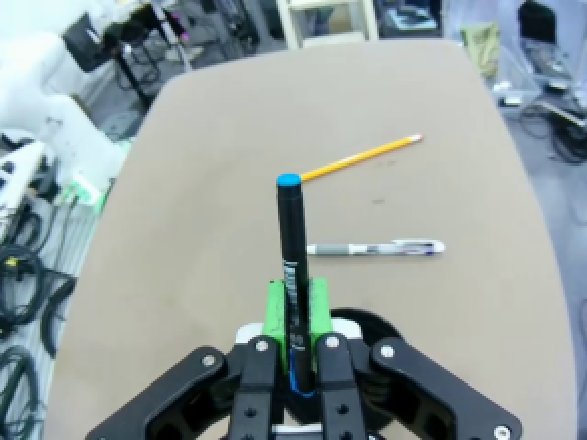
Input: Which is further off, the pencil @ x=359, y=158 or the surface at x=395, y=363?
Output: The pencil @ x=359, y=158.
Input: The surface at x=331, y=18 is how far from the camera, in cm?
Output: 197.4 centimetres.
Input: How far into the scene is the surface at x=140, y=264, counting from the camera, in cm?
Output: 38.5 centimetres.
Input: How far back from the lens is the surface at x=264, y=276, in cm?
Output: 33.9 centimetres.
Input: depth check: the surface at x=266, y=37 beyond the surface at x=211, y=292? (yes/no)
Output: Yes.
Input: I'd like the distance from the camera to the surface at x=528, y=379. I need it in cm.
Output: 21.9 centimetres.
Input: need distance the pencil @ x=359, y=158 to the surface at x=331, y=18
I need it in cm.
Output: 208.5 centimetres.
